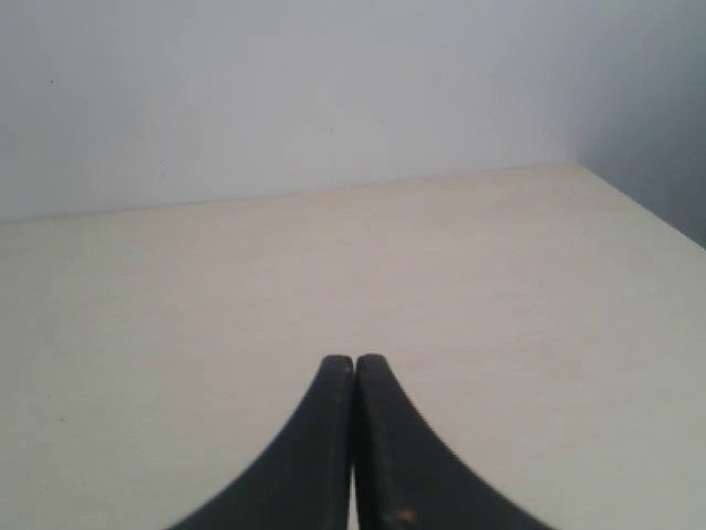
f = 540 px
**Question:** Say which is nearer to the lens: the surface at column 595, row 91 or the surface at column 96, row 330.
**Answer:** the surface at column 96, row 330

**Question:** Determine whether the surface at column 493, row 480 is positioned farther from the camera than the surface at column 576, row 49. (Y/N)
**Answer:** N

**Question:** Relative to the camera, is the surface at column 590, row 135 farther off than the surface at column 500, row 222? (Y/N)
**Answer:** Y

**Question:** What's the depth to the surface at column 125, row 456?
**Answer:** around 35.9cm

